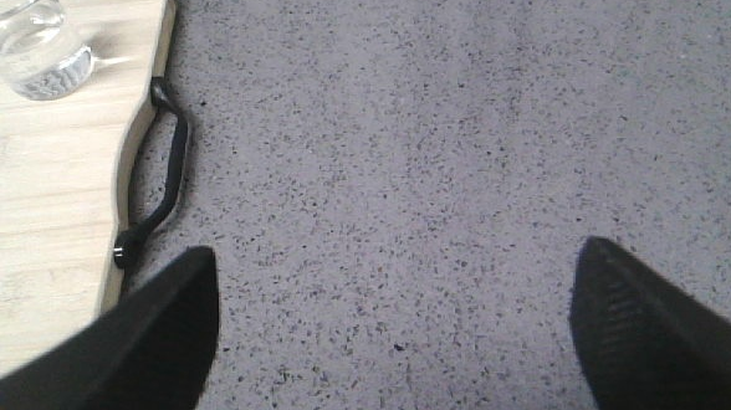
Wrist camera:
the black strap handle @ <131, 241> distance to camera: 27.9 cm
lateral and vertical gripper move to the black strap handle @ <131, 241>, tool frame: 12.2 cm to the left, then 7.9 cm down
